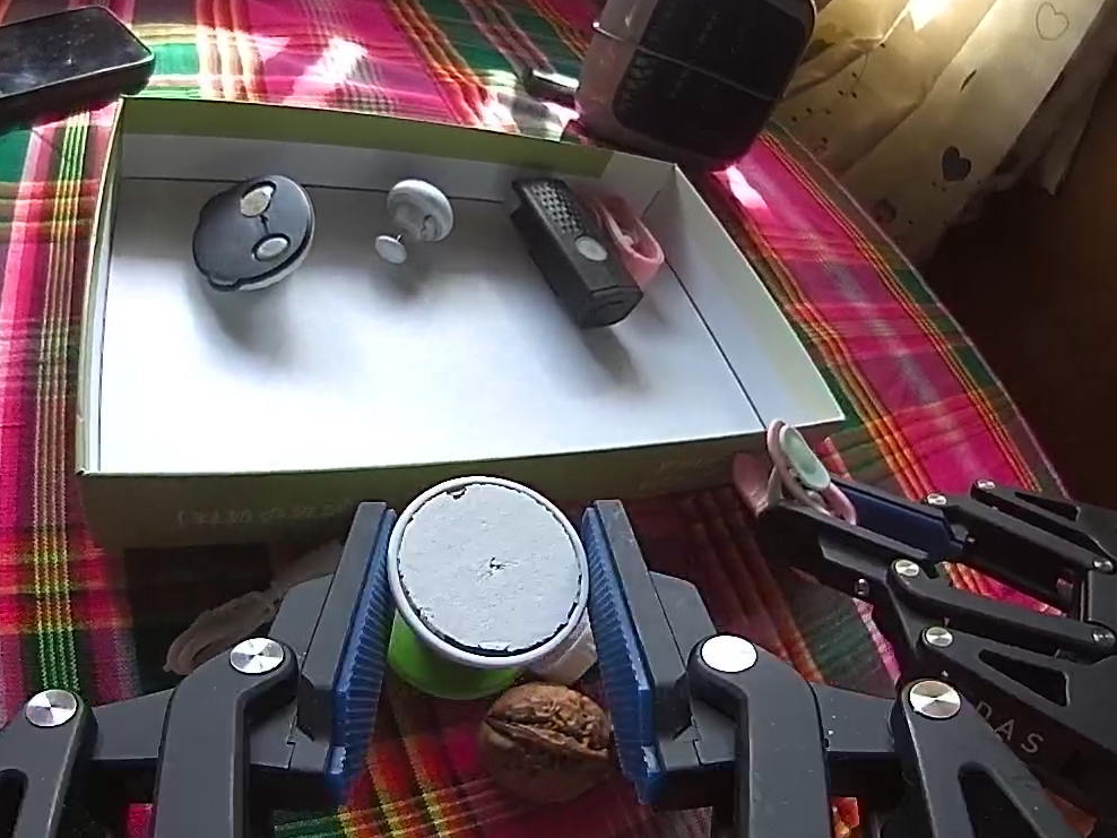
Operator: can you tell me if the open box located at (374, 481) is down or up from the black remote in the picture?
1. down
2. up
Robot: 1
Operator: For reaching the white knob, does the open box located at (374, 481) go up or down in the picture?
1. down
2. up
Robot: 2
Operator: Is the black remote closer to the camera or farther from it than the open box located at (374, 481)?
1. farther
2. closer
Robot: 1
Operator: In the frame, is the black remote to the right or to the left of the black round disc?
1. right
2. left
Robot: 1
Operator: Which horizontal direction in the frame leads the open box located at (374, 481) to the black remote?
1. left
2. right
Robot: 2
